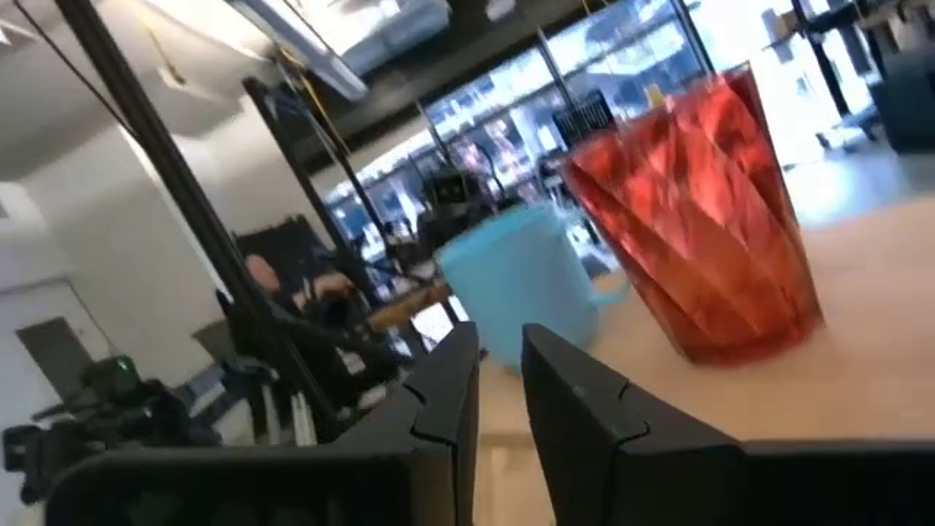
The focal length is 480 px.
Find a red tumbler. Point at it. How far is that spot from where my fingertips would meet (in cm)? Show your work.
Where the fingertips would meet: pixel (512, 344), depth: about 10.9 cm
Red tumbler: pixel (694, 219), depth: about 18.7 cm
Forward = object depth - fingertip depth = 18.7 - 10.9 = 7.8 cm
Right of the fingertips: about 8.0 cm
Down from the fingertips: about -3.6 cm
Distance = sqrt(forward^2 + right^2 + down^2) = sqrt(7.8^2 + 8.0^2 + (-3.6)^2) = 11.7 cm
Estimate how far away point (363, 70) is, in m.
4.45
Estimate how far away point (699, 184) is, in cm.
18.3
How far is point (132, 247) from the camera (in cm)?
373.3
